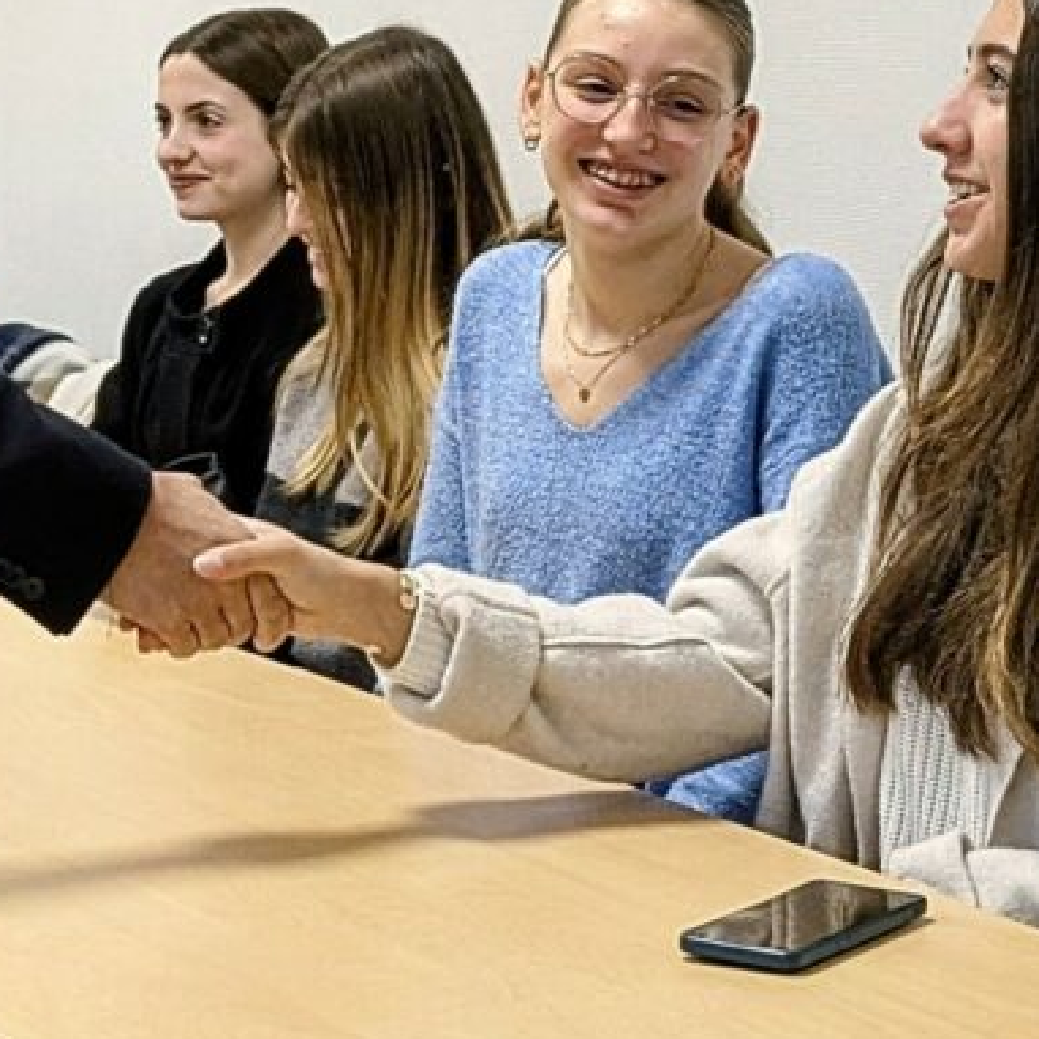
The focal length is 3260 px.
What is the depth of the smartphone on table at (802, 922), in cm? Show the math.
Edge pixels: (679, 947), (926, 900)
Actual size ≈ 14.6 cm
Size in the image = √((926 − 679)² + (947 − 900)²) = 251 px
Distance = focal length × actual size ÷ size in the image = 3260 × 14.6 ÷ 251 = 189.6 cm
